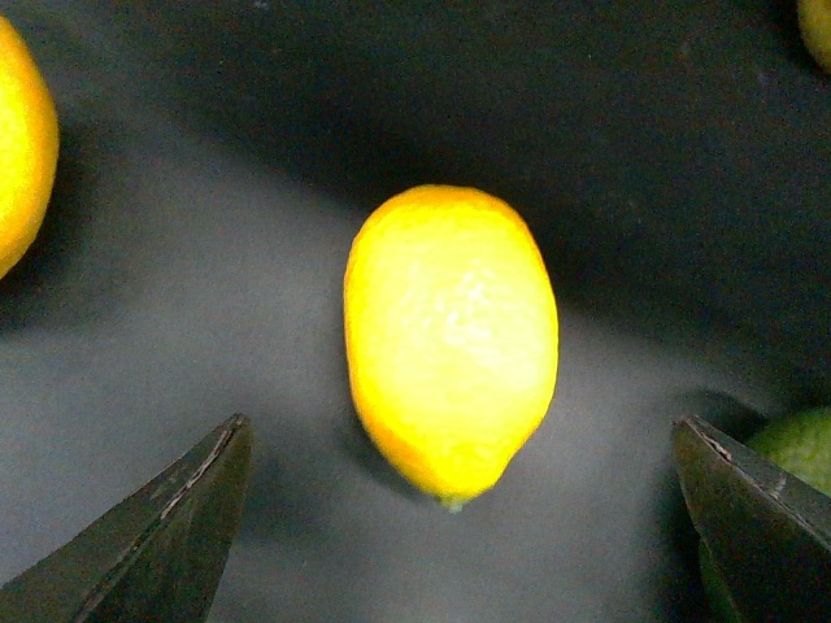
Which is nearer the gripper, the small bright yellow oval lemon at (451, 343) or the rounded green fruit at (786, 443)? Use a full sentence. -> Of the rounded green fruit at (786, 443) and the small bright yellow oval lemon at (451, 343), the fingers are closer to the small bright yellow oval lemon.
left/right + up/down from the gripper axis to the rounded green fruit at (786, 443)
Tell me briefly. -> It's 4.1 inches to the right and 1.6 inches down.
